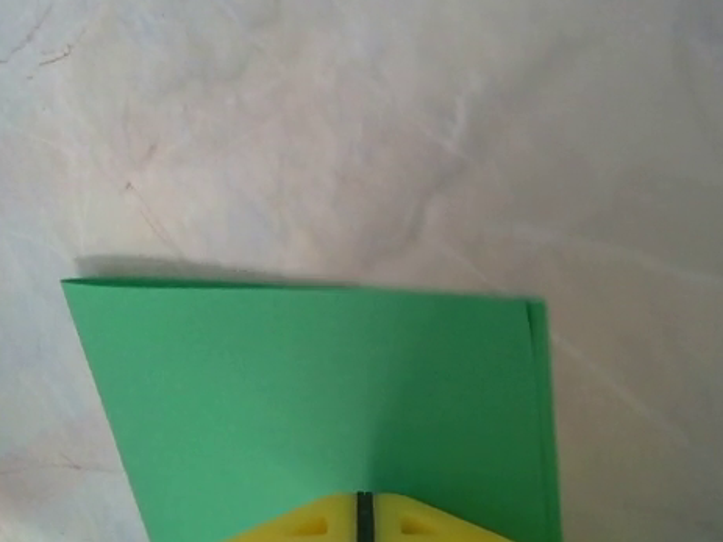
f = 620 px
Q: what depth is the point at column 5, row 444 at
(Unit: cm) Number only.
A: 18.2
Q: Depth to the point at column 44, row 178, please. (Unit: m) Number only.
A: 0.119
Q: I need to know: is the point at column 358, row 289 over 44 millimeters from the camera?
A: Yes.
